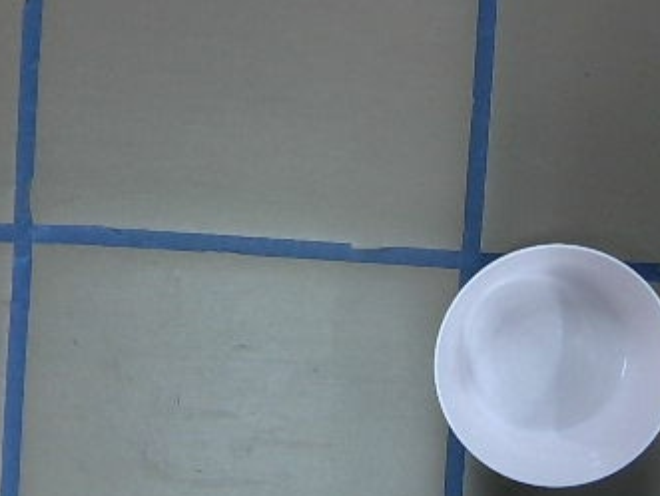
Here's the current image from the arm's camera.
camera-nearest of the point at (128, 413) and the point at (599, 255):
the point at (599, 255)
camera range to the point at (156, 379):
0.523 m
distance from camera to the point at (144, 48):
0.510 m
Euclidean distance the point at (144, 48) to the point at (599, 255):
0.263 m
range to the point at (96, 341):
0.526 m
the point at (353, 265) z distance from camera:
0.505 m
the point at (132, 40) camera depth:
0.511 m
